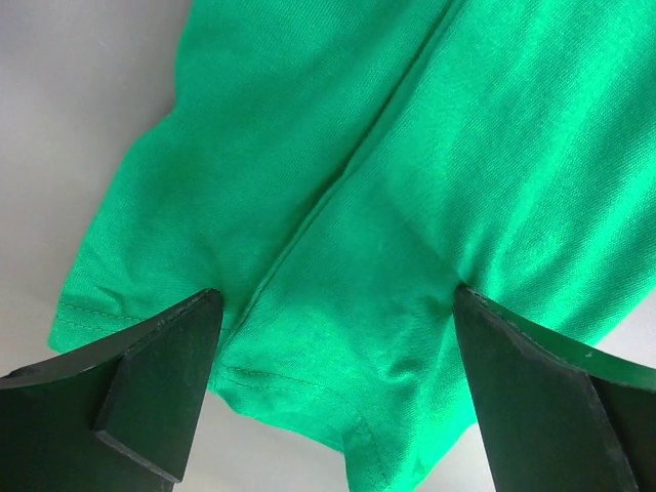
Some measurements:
To line the gripper up with the green t-shirt at pixel x=410, y=154, it needs to move 2 centimeters to the right.
Counting only the direction the gripper points, the green t-shirt at pixel x=410, y=154 is ahead of the jaw tips by 2 centimeters.
